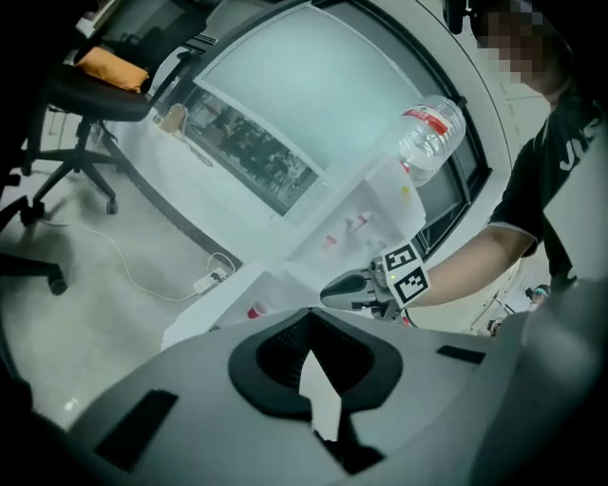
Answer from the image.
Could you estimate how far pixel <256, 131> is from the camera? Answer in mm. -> 874 mm from the camera.
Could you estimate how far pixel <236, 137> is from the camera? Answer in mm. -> 891 mm from the camera.
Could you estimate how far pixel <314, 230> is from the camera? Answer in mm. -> 376 mm from the camera.
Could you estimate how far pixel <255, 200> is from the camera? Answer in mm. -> 872 mm from the camera.
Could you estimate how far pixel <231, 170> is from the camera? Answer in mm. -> 843 mm from the camera.
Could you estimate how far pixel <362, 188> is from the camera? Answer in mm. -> 320 mm from the camera.
